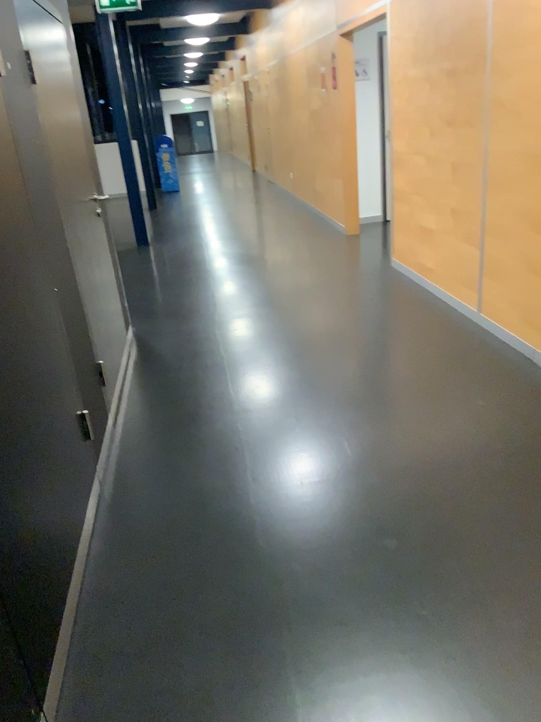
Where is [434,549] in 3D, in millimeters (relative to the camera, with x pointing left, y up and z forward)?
(-548, -654, 1983)

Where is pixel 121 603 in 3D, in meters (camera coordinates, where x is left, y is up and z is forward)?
(0.47, -0.80, 1.90)

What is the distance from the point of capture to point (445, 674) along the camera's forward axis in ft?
5.10

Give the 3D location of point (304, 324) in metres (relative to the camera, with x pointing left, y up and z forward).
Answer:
(-0.24, 0.20, 4.12)

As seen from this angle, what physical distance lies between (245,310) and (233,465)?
2.09 metres

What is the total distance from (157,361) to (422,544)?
2.23 metres

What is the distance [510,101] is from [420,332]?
54.7 inches

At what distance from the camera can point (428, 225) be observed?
438 cm

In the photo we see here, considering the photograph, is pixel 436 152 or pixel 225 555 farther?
pixel 436 152

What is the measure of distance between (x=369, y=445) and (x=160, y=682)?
1336mm

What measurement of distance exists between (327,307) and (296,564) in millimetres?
2639

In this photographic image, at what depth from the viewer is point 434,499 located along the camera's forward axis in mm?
2230

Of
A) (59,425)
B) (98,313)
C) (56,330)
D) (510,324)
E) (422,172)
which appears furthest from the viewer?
(422,172)

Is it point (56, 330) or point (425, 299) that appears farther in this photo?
point (425, 299)

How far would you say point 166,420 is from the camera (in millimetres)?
3018

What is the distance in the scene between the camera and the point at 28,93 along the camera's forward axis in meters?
2.16

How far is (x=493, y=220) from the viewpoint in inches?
135

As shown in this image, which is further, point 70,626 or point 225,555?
point 225,555

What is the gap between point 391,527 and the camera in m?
2.11

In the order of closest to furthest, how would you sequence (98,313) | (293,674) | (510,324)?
(293,674), (98,313), (510,324)

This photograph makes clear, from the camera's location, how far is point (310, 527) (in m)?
2.15

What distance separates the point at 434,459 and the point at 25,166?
1.91 m

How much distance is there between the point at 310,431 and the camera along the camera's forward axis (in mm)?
2795
